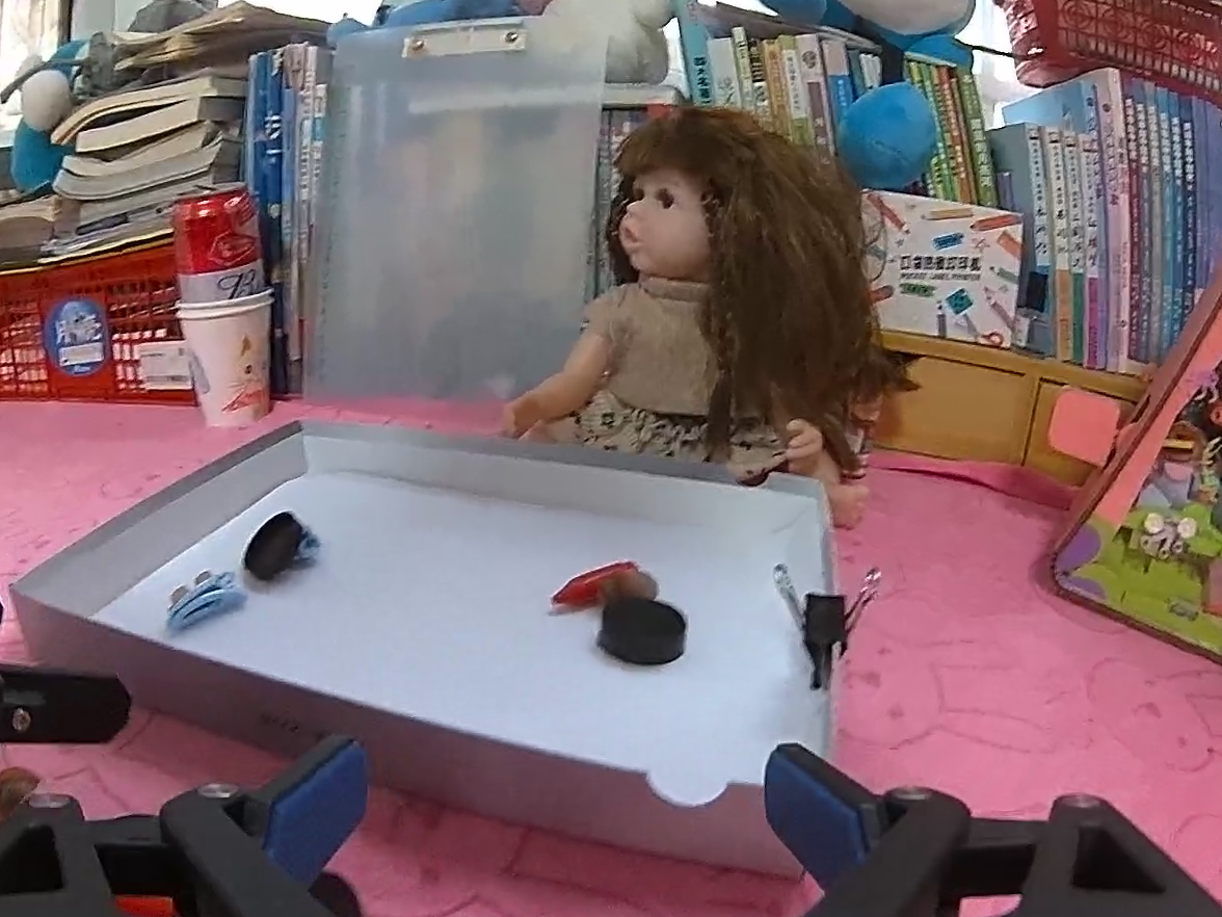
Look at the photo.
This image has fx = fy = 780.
Q1. An arrow in the image starts at the blue hair clip at (209, 593) and ends at the black cap at (636, 630). Ignoring vertical movement, which way does it point, left or right?
A) right B) left
A1. A)

Q2. If the black cap at (636, 630) and the blue hair clip at (209, 593) were packed in a box in reverse order from how the photo shows them, which side would the black cap at (636, 630) be on, left or right?
A) left B) right
A2. A)

